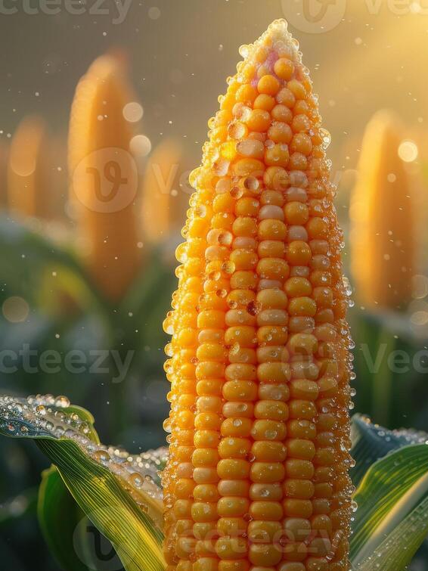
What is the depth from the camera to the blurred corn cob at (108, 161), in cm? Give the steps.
Opposite edges: (97, 58), (111, 297)
Physical size across the line of sight ≈ 12.8 cm
Size in the image = √((111 − 97)² + (297 − 58)²) = 239 px
Focal length ≈ 1990 px
Distance = focal length × physical size ÷ size in the image = 1990 × 12.8 ÷ 239 = 106.6 cm
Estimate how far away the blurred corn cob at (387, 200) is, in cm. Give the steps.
Opposite edges: (385, 112), (385, 312)
Physical size across the line of sight ≈ 10.9 cm
Size in the image = 312 − 112 = 200 px
Distance = focal length × physical size ÷ size in the image = 1990 × 10.9 ÷ 200 = 108.5 cm
